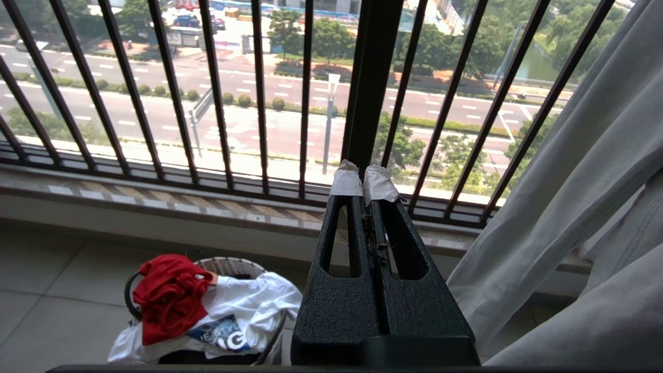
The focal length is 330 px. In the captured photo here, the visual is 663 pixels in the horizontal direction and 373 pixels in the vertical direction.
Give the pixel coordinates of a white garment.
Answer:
(248, 303)

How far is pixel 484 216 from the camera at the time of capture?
49.17 inches

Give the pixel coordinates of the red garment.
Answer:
(169,295)

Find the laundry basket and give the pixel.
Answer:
[227, 267]
